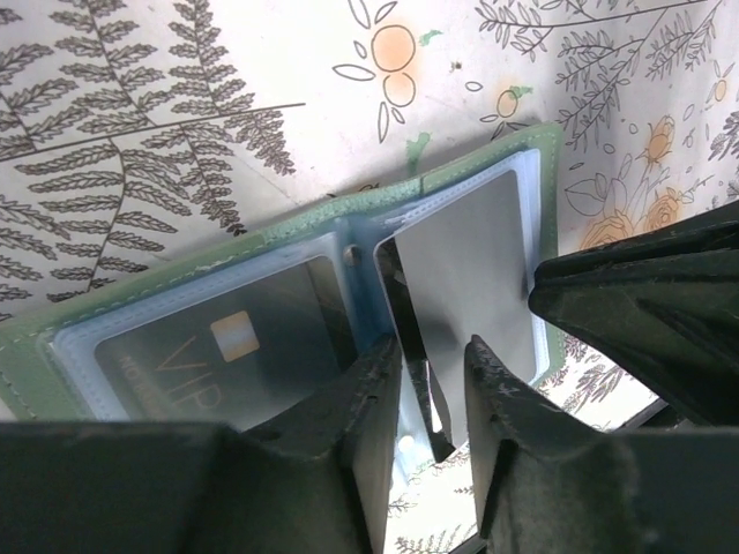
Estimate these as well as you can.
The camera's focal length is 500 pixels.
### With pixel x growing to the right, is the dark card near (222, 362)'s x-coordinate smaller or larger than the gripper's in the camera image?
smaller

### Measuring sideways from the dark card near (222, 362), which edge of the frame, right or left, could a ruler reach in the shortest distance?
left

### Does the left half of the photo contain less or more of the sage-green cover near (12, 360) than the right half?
more

